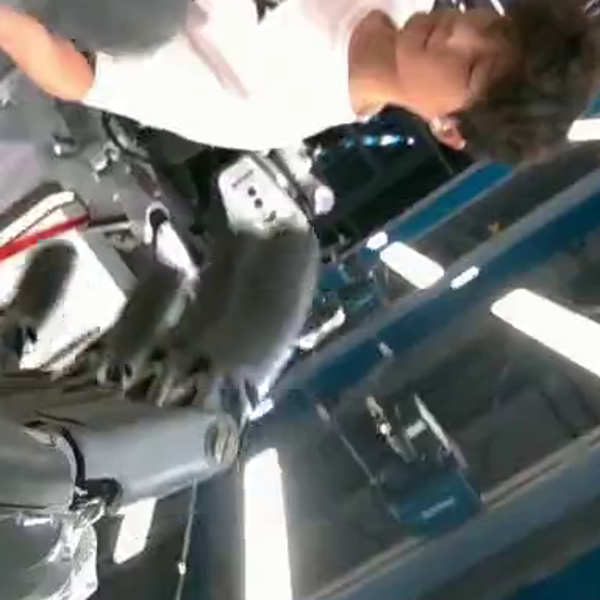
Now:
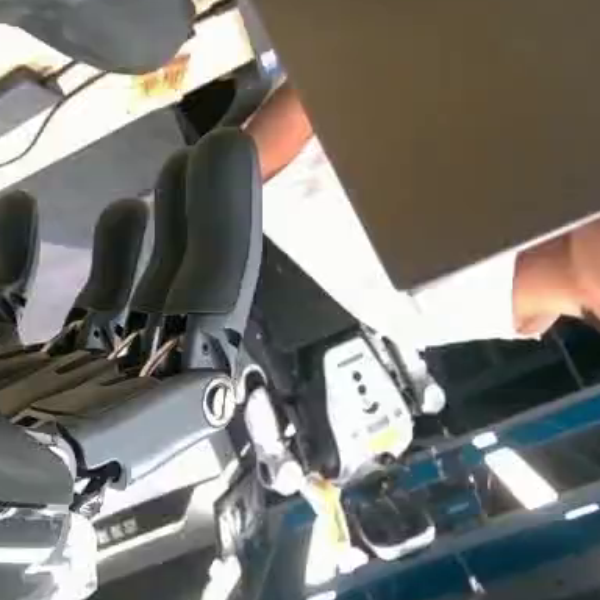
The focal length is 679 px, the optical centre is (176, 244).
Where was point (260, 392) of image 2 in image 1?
[166, 226]
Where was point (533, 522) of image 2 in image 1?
[426, 296]
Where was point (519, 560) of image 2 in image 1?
[418, 328]
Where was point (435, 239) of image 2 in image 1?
out of view
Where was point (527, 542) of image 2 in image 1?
[424, 313]
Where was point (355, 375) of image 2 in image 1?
[250, 191]
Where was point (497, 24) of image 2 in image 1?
out of view
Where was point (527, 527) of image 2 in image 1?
[422, 301]
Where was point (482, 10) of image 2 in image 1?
out of view
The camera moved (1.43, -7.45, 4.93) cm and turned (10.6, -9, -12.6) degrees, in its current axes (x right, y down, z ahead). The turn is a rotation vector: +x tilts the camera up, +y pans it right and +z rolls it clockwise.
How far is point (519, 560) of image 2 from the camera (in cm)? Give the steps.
Same point in image 1: (418, 328)
Lens distortion: small
With the camera's turn undone = (418, 328) rotated by (-10.6, 9, 12.6) degrees = (519, 542)
Shift in y = 542 − 560 = -18 px
Pixels from centre = 542 − 244 = 298 px
Depth = (focal length × move down − pixels from centre × move ahead) ÷ shift = (679 × (-7.45) − 298 × 4.93) ÷ (-18) = (-5058.55 − 1469.14) ÷ (-18) = -6527.69 ÷ (-18) = 362.6 cm
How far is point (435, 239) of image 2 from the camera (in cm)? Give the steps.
Same point in image 1: out of view, so can't triangulate
Estimated depth ≈ 26.8 cm
